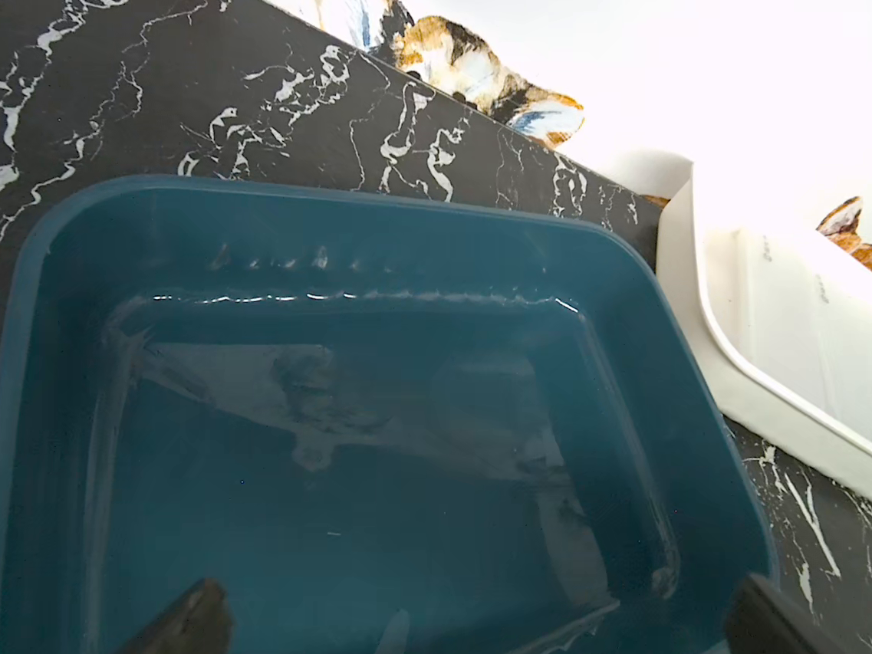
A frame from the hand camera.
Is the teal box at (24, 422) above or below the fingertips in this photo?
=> Above.
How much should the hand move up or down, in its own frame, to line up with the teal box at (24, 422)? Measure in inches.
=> 0.8 in down.
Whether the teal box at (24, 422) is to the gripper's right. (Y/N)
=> N.
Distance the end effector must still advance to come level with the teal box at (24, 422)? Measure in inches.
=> About 3.0 in.
